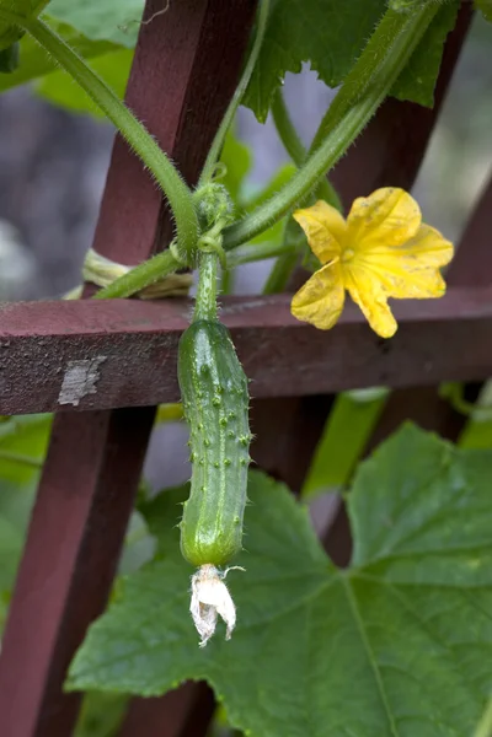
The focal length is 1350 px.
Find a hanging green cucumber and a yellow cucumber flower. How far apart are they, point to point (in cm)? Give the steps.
Hanging green cucumber: at (212, 452), depth ≈ 33.2 cm
Yellow cucumber flower: at (369, 259), depth ≈ 38.4 cm
Gap in the image plane ≈ 6.8 cm
Depth gap = 38.4 − 33.2 = 5.2 cm
Total distance = √(gap in the image plane² + depth gap²) = √(6.8² + 5.2²) = 8.6 cm
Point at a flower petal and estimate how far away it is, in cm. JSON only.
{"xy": [411, 265], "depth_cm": 38.1}
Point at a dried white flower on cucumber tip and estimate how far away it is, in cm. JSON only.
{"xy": [212, 602], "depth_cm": 32.0}
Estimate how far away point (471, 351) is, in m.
0.485
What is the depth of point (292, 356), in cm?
42.1
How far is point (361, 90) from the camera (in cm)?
36.9
